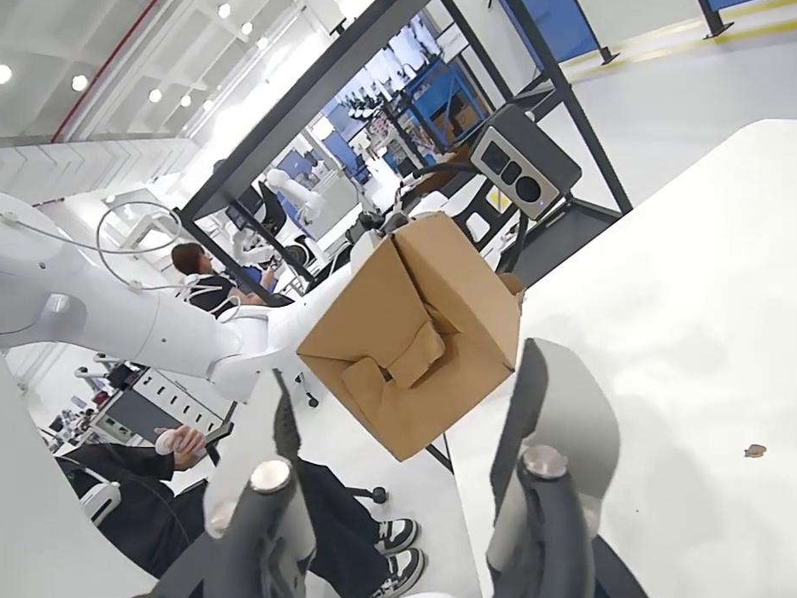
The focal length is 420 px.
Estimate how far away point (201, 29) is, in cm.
438.1
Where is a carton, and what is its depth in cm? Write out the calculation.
Location: (417, 340)
Opposite edges: (359, 268), (483, 397)
Size in the image = √((483 − 359)² + (397 − 268)²) = 179 px
Real size ≈ 8.8 cm
Distance from the camera = focal length × real size ÷ size in the image = 420 × 8.8 ÷ 179 = 20.6 cm
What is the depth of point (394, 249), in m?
0.186
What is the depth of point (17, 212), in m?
0.367
